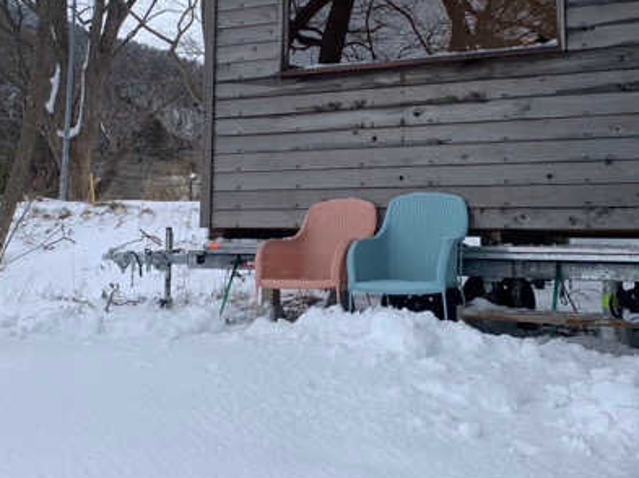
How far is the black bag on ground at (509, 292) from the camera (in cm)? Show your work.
Opposite edges: (489, 292), (536, 296)
Real size: about 30.9 cm
Apparent size = sqrt((536 - 489)^2 + (296 - 292)^2) = 47 px
Focal length: about 890 px
Distance = focal length * real size / apparent size = 890 * 30.9 / 47 = 585.1 cm
